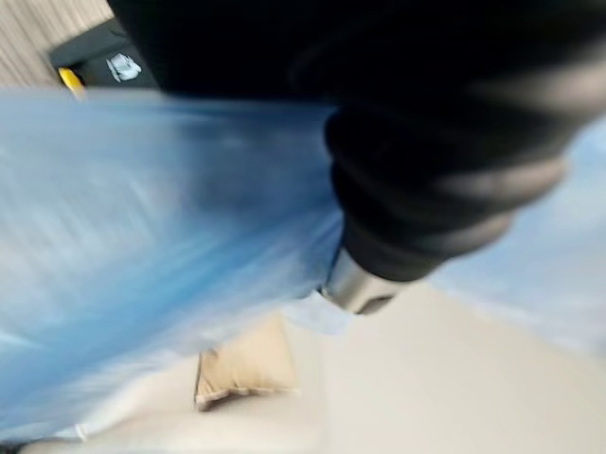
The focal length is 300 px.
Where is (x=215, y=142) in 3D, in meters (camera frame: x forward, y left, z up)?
(0.114, 0.036, 0.039)

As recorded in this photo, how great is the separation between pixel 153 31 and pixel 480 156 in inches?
3.08

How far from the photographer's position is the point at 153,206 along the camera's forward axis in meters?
0.147

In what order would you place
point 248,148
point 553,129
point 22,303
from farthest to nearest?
point 22,303 → point 248,148 → point 553,129

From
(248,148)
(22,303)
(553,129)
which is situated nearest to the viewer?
(553,129)

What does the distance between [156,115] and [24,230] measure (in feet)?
0.318

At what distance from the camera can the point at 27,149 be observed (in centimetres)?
11.9

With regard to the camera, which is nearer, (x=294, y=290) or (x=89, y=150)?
(x=89, y=150)

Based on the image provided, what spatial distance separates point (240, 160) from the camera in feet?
0.397

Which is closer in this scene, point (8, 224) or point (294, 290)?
point (8, 224)

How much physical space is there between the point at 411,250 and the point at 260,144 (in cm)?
6.7

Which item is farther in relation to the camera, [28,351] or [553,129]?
[28,351]

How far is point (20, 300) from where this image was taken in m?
0.164

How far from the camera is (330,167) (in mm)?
101

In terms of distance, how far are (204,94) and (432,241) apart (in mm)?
78

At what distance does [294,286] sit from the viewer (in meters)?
0.194

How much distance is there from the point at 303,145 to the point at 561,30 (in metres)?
0.078

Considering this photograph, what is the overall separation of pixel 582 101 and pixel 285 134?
0.080 meters

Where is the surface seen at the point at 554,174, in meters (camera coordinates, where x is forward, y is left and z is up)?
(0.061, -0.050, 0.014)

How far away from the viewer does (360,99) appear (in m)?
0.068

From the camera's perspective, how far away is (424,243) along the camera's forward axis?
0.282ft

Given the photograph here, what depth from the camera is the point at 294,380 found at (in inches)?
34.03

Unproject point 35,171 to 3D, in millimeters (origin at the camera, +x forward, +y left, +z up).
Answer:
(127, 118, 31)
